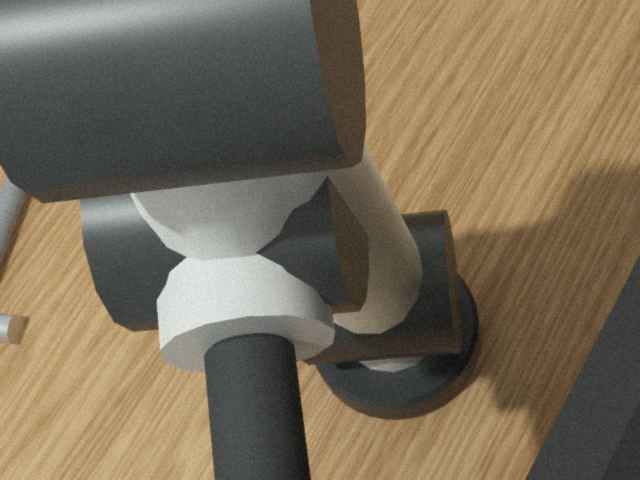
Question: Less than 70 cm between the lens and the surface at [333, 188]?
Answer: Yep.

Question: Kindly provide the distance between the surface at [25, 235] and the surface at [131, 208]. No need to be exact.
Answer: 59 cm.

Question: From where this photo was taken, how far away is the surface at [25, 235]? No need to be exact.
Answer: 103 cm.

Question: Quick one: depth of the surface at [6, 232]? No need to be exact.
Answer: 101 cm.

